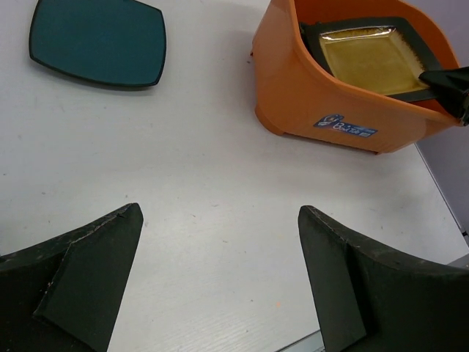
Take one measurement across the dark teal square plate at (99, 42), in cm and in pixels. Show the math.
Physical span ≈ 19.3 cm
Opposite edges: (28, 43), (165, 43)
Span in pixels = 165 - 28 = 137 px
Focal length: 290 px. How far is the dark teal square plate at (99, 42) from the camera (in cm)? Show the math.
Depth = focal length × physical span / span in pixels = 290 × 19.3 / 137 = 40.9 cm
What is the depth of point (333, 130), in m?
0.482
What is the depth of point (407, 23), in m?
0.514
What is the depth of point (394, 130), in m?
0.481
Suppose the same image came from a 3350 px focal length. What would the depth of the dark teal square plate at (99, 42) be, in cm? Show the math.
Depth = focal length × physical span / span in pixels = 3350 × 19.3 / 137 = 471.9 cm
